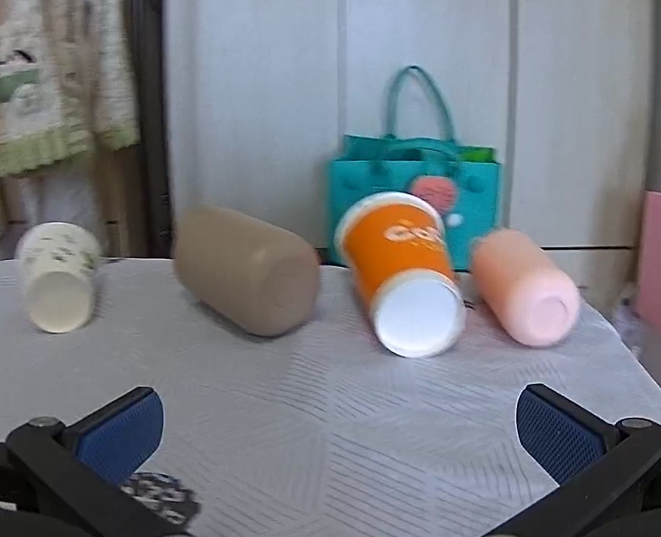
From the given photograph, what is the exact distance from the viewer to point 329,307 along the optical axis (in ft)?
1.397

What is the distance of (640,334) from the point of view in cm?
106.4

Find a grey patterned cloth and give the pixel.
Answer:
[331, 402]

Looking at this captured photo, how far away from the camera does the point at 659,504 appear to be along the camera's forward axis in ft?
0.244

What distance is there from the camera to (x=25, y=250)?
1.275 ft

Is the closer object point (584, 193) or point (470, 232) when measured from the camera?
point (470, 232)

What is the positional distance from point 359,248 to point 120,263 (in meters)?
0.245

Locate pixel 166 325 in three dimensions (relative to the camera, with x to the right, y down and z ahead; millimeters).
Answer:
(-121, 42, 393)

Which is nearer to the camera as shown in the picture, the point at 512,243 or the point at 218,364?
the point at 218,364

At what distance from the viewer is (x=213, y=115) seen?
3.398 ft

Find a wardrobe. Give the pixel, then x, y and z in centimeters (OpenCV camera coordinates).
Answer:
(406, 9), at (14.6, -49.9, 97.7)

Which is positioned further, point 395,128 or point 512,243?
point 395,128

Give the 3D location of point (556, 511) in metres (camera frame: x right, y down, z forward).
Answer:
(0.029, 0.031, 0.061)

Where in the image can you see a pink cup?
[528,295]

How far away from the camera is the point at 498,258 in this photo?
0.393 m

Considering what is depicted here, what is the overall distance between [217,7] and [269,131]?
27.0cm

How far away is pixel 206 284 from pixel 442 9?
0.842 m

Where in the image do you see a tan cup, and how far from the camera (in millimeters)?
(250, 280), 353 millimeters

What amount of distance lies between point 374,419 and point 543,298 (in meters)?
0.146

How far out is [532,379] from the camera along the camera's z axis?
327mm

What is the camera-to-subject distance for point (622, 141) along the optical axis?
1066 millimetres

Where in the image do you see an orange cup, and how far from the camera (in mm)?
(406, 280), 340 mm
